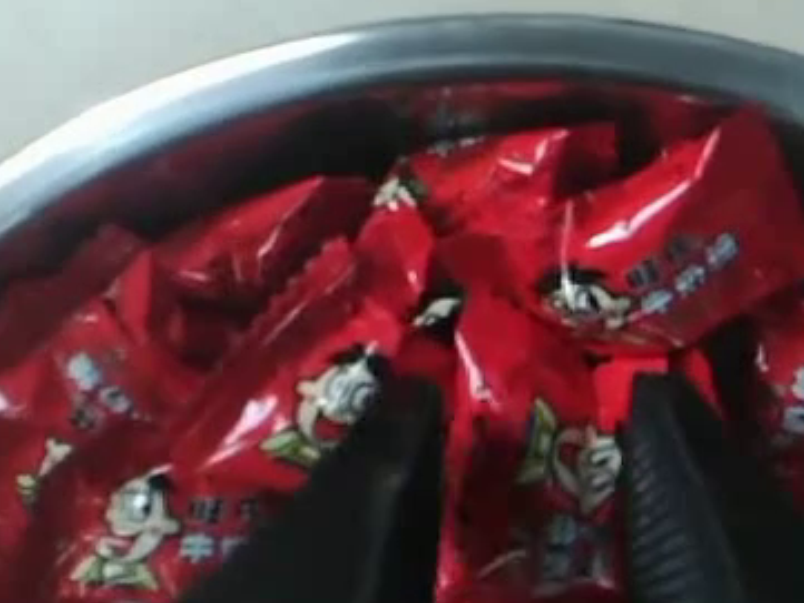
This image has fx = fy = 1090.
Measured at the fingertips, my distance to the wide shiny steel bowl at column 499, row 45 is 4.8 cm.
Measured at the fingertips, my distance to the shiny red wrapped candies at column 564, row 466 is 1.3 cm.
